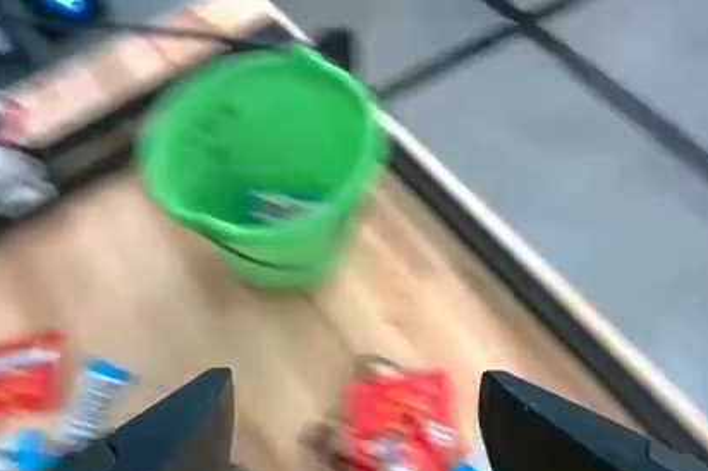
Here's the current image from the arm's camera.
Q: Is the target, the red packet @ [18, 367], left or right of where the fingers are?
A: Left.
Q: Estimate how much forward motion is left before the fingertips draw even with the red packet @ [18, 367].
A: 0.321 metres.
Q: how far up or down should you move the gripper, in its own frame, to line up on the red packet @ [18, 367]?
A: Down: 0.155 metres.
